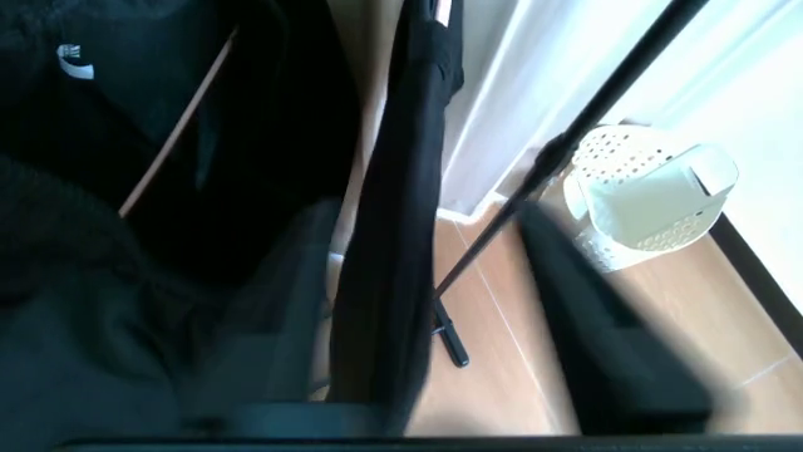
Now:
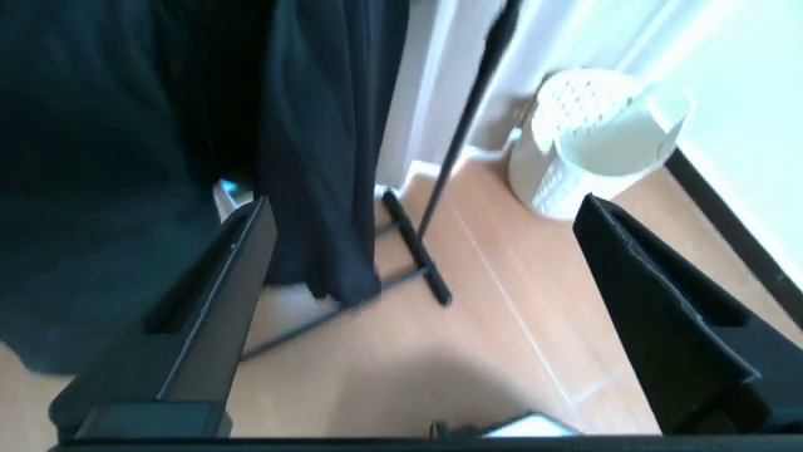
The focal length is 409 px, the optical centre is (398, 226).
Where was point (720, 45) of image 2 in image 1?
[776, 103]
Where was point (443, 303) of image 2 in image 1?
[459, 364]
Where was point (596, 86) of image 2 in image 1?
[634, 139]
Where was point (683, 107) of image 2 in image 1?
[731, 175]
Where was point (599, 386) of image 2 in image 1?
out of view
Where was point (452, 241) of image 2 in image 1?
[471, 294]
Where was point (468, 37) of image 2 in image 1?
[506, 107]
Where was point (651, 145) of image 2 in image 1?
[692, 206]
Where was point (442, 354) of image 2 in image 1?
[455, 418]
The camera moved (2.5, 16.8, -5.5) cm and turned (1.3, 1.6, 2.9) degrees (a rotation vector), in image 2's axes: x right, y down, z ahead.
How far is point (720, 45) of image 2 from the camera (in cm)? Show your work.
In image 1: (776, 103)
Lens distortion: small
With the camera's turn undone = (776, 103) rotated by (-1.3, -1.6, -2.9) degrees = (747, 98)
Parallax in y = 98 - 45 = 53 px
Pixels from centre = 98 - 226 = -128 px
Depth = (focal length * move down - pixels from centre * move ahead) / parallax = (409 * 16.8 - (-128) * (-5.5)) / 53 = (6871.2 - 704) / 53 = 6167.2 / 53 = 116.4 cm
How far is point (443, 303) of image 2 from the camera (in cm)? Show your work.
In image 1: (459, 364)
Lens distortion: small
With the camera's turn undone = (459, 364) rotated by (-1.3, -1.6, -2.9) degrees = (455, 371)
Parallax in y = 371 - 303 = 68 px
Pixels from centre = 371 - 226 = 145 px
Depth = (focal length * move down - pixels from centre * move ahead) / parallax = (409 * 16.8 - 145 * (-5.5)) / 68 = (6871.2 - (-797.5)) / 68 = 7668.7 / 68 = 112.8 cm
